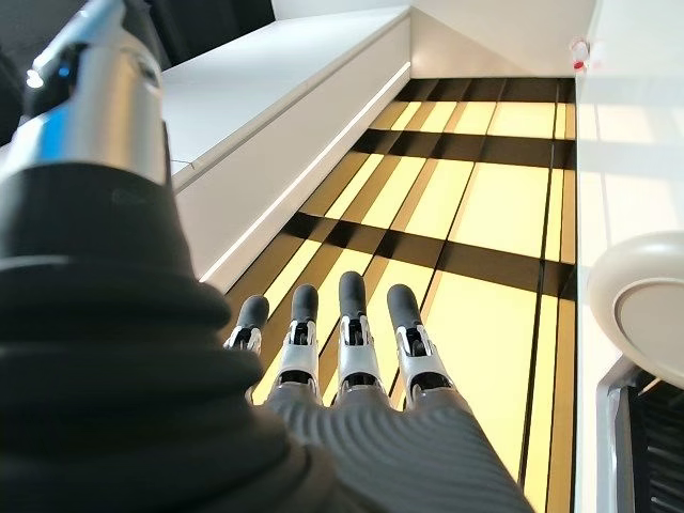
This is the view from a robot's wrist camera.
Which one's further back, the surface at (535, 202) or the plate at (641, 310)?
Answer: surface at (535, 202)
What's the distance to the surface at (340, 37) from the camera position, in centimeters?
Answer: 134.1
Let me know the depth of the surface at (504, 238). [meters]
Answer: 0.909
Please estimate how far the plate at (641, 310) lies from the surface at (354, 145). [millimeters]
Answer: 1165
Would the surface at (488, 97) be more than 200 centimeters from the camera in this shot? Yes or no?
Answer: no
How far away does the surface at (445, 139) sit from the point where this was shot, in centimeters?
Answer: 132.4
